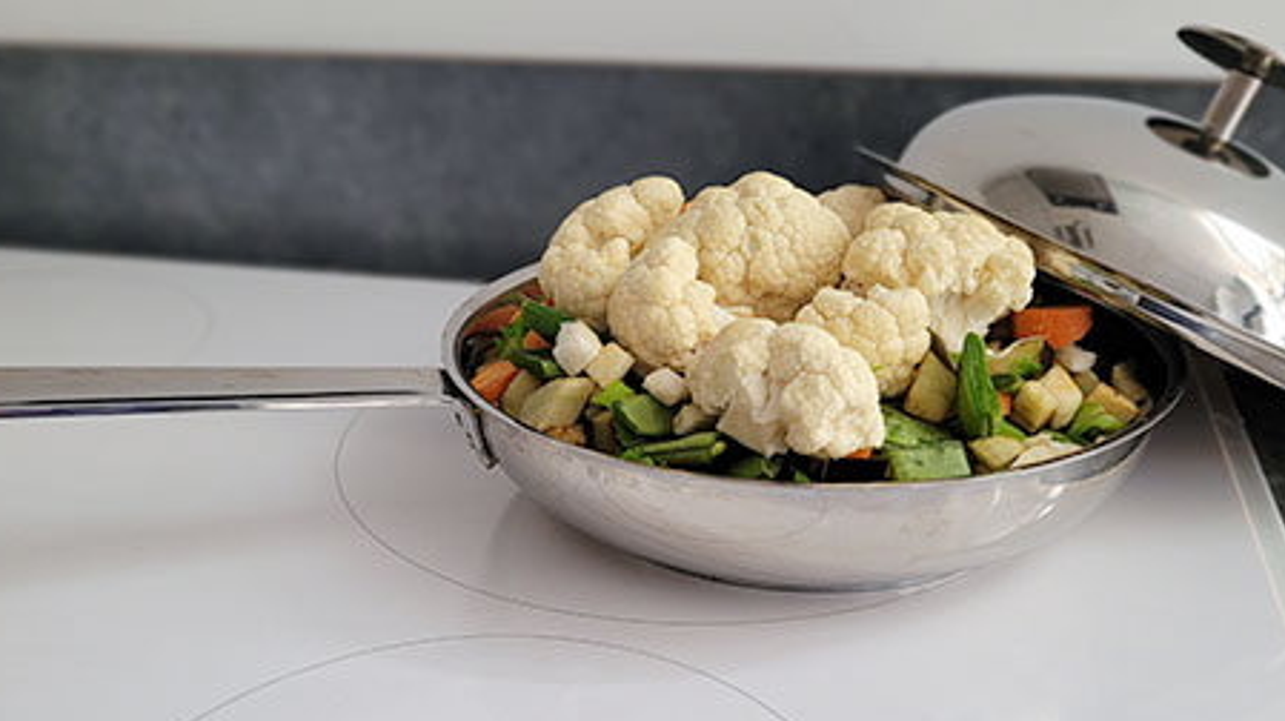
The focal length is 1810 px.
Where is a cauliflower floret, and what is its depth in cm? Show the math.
Position in the image: (762, 244)
Endpoints: (676, 218), (837, 264)
Size in the image = √((837 - 676)² + (264 - 218)²) = 167 px
Actual size ≈ 5.8 cm
Depth = focal length × actual size / size in the image = 1810 × 5.8 / 167 = 62.9 cm
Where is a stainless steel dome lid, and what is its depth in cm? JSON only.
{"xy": [1186, 227], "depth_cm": 63.2}
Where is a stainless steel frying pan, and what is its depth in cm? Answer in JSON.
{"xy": [579, 473], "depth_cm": 57.1}
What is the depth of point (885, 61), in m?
0.814
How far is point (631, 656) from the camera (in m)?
0.567
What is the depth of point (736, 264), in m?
0.622
